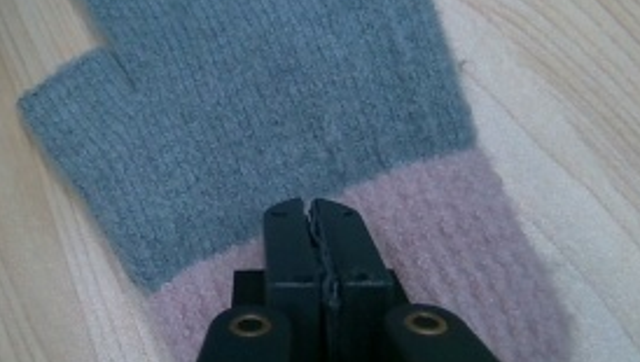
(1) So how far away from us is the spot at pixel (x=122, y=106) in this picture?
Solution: 12.8 centimeters
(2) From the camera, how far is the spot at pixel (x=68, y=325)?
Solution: 11.6 centimeters
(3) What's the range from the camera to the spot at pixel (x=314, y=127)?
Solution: 12.8 centimeters
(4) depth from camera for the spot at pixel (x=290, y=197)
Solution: 11.5 centimeters
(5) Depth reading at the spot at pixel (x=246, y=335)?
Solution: 6.5 centimeters
